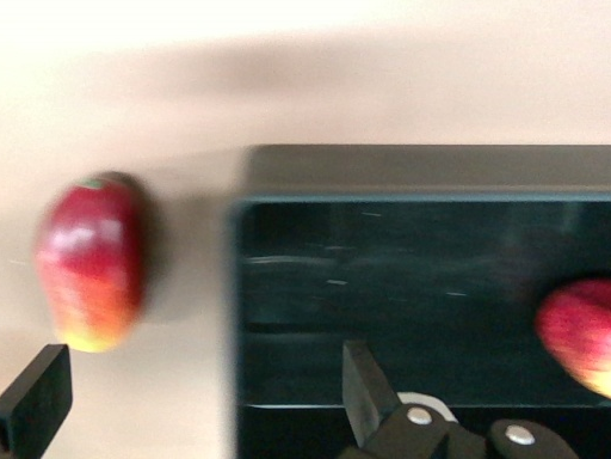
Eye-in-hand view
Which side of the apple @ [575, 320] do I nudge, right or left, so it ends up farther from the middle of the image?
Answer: left
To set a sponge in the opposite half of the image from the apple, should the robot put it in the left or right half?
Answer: left
